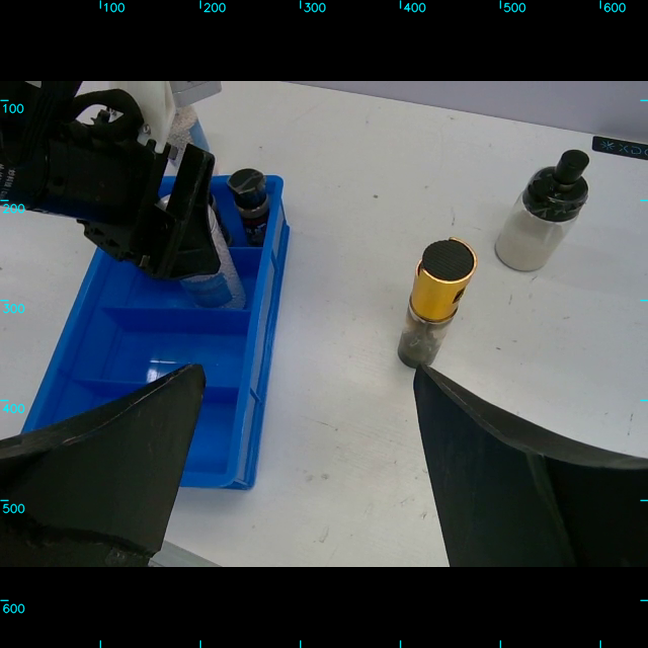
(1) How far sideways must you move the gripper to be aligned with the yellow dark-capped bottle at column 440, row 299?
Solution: 9.6 cm to the right
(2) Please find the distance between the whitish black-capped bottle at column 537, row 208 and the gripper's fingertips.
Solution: 37.6 cm
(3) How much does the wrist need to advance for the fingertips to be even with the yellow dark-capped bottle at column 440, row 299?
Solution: 13.3 cm
